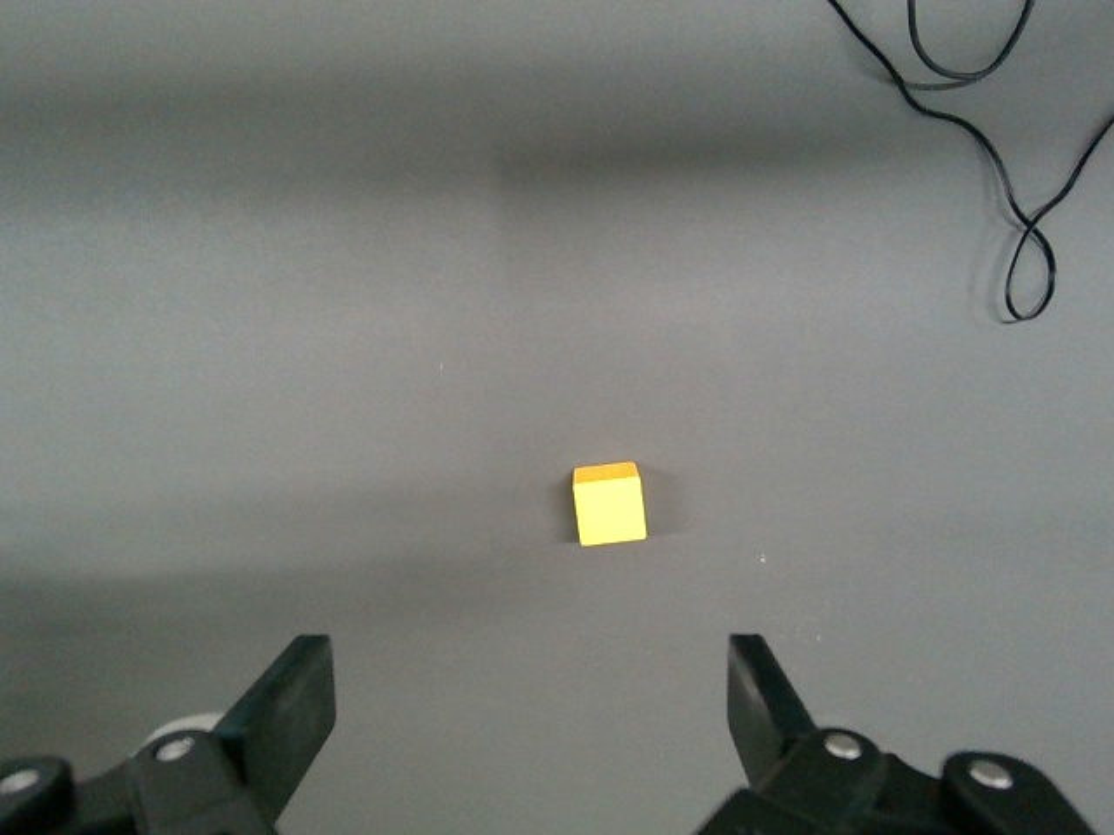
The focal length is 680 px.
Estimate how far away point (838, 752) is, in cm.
10.2
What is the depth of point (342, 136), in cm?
51.2
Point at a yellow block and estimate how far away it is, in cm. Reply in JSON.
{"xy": [604, 487], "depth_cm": 50.1}
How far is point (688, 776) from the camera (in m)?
0.597
